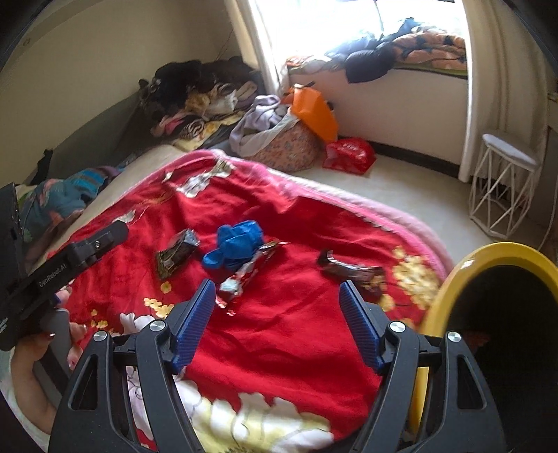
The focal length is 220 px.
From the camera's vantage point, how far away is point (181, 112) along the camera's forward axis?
1327 millimetres

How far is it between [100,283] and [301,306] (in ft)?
1.188

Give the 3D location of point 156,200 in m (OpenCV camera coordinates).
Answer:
(-0.319, -0.076, 0.498)

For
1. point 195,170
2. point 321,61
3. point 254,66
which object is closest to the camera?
point 195,170

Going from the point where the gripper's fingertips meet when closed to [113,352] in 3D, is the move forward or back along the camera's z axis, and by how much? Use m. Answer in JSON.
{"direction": "back", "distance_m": 0.075}

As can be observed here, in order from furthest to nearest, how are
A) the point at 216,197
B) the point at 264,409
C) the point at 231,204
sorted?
the point at 216,197 → the point at 231,204 → the point at 264,409

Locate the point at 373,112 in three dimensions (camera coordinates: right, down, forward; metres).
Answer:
(0.641, -0.782, 1.175)

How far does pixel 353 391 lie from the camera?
5.06 inches

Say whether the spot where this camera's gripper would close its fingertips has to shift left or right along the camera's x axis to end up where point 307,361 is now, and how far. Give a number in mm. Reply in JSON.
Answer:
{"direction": "right", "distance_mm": 24}

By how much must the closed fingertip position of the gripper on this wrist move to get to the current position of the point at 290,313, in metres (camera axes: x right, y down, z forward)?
(0.011, 0.043, 0.062)

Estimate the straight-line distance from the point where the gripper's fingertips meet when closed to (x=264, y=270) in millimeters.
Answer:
112

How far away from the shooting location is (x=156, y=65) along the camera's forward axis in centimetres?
145.8

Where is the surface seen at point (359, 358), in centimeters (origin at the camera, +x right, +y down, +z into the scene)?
(6.7, 10.7, 14.4)

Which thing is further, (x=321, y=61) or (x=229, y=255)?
(x=321, y=61)

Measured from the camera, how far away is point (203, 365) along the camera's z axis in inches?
6.23

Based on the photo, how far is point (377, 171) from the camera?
1.225 meters

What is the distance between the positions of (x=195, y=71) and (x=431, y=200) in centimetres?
176.6

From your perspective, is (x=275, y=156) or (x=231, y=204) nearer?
(x=231, y=204)

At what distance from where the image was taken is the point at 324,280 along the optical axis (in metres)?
0.210

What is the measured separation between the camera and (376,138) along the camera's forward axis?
1304mm

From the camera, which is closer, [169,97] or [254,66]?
[169,97]

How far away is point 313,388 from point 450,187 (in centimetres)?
131.8

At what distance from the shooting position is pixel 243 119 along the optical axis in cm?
132.6

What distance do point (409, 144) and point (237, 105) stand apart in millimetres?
1310

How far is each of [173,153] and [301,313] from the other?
1116 mm

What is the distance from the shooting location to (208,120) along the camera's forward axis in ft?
4.803

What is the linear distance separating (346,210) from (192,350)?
0.240 metres
